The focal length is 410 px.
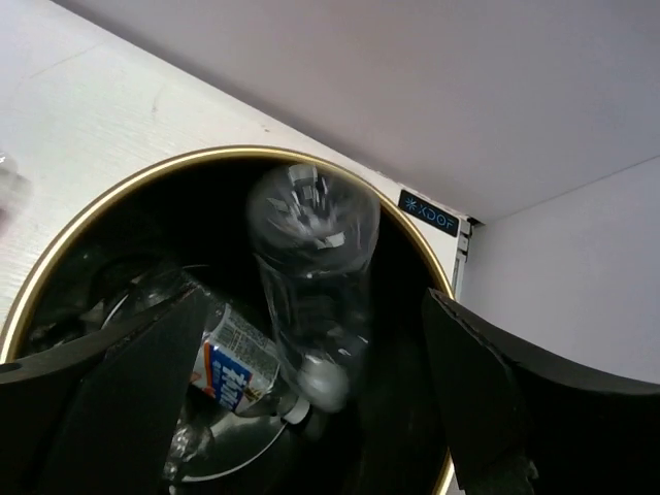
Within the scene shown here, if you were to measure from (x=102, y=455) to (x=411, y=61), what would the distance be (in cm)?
42.8

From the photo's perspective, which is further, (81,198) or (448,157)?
(448,157)

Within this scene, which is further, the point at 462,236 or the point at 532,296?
the point at 462,236

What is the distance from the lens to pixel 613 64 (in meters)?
0.364

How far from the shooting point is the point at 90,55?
0.444 metres

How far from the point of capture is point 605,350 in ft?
1.372

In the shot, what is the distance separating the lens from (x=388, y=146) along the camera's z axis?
542 millimetres

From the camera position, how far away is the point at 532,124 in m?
0.449

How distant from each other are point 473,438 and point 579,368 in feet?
0.106

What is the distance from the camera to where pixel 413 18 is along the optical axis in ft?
1.213

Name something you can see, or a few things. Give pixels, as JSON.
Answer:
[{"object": "blue-labelled bottle", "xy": [237, 371]}, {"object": "blurred clear bottle", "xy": [315, 278]}]

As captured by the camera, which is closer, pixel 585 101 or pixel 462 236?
pixel 585 101

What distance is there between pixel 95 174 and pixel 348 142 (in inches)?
12.17

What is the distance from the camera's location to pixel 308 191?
0.220 metres

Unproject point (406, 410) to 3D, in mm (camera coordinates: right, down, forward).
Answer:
(48, 98, 251)

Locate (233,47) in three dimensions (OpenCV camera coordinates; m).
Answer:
(-0.108, -0.231, 0.449)

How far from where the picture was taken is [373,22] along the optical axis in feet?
1.257

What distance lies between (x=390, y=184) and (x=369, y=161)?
45 millimetres
